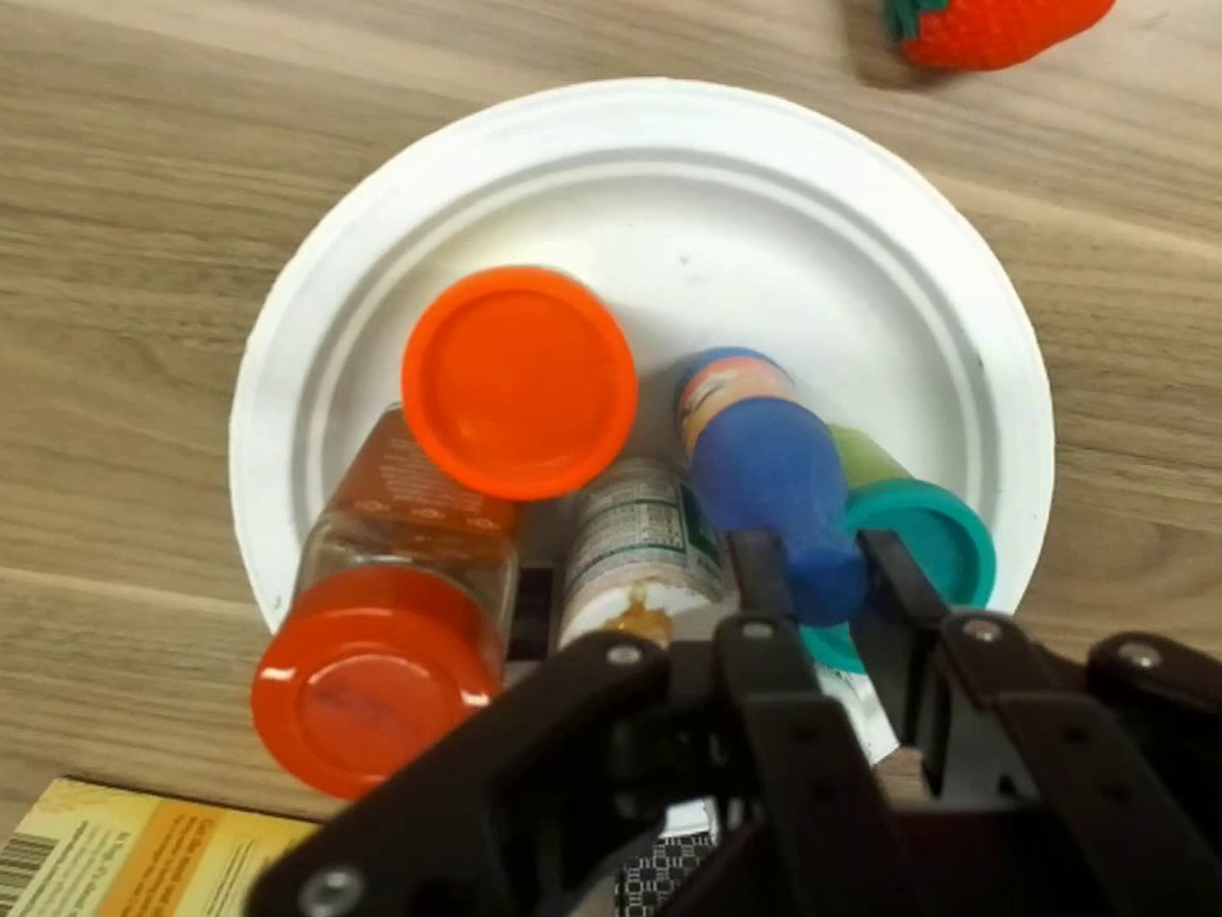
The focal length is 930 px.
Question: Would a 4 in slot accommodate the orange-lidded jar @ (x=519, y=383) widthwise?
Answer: Yes.

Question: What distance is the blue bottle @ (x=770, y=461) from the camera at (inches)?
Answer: Its depth is about 7.2 in.

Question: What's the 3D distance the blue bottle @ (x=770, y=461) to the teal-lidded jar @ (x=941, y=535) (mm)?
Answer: Close to 44 mm.

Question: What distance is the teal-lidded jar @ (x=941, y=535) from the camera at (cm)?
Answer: 19.9 cm.

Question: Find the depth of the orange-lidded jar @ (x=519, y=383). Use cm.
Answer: Depth: 20.1 cm.

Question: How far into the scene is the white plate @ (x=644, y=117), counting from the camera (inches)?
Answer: 8.5 in.

